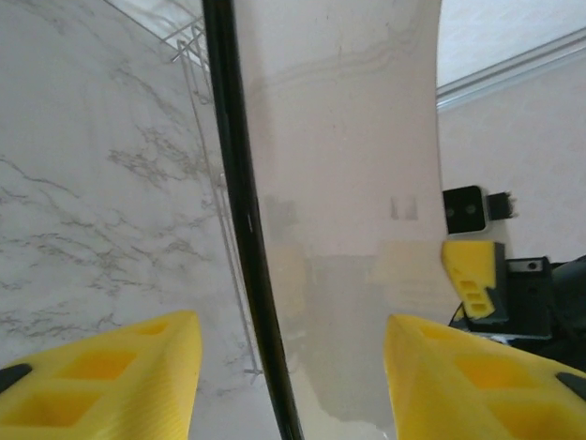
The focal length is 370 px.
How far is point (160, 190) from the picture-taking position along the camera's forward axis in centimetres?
34.3

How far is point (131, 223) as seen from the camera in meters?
0.299

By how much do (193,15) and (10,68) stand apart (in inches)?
8.25

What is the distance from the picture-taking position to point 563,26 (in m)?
0.617

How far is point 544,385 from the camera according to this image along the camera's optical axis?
61 mm

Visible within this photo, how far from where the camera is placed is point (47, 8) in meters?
0.284

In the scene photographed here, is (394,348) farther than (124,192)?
No

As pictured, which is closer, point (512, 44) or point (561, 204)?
point (512, 44)

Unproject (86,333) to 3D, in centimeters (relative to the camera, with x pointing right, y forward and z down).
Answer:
(-13.4, 23.6, 7.4)

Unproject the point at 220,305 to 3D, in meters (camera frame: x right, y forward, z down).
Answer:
(-0.073, 0.374, 0.087)

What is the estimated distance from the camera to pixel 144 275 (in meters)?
0.296

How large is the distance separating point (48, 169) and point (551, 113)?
81.9cm

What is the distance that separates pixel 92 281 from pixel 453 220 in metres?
0.296

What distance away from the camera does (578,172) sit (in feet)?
2.223

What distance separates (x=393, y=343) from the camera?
3.44 inches

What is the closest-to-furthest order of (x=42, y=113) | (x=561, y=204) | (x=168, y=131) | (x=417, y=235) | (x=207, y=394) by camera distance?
(x=417, y=235), (x=42, y=113), (x=207, y=394), (x=168, y=131), (x=561, y=204)

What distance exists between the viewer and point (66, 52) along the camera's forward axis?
28.8 centimetres

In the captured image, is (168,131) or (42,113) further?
(168,131)

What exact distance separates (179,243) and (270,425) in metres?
0.217

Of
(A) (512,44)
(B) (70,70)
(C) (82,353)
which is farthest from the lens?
(A) (512,44)

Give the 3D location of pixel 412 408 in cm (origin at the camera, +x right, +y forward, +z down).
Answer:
(2.5, 7.5, 3.9)

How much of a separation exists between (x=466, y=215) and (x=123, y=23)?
379mm

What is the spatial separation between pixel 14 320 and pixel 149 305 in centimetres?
9.9
